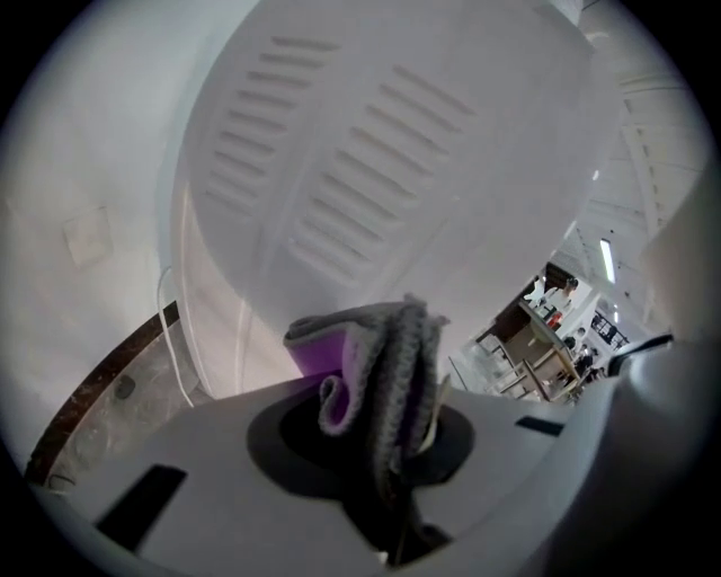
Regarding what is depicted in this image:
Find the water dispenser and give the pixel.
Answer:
(372, 158)

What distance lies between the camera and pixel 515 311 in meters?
1.567

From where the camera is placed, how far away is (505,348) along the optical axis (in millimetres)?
1622

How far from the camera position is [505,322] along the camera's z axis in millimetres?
1654
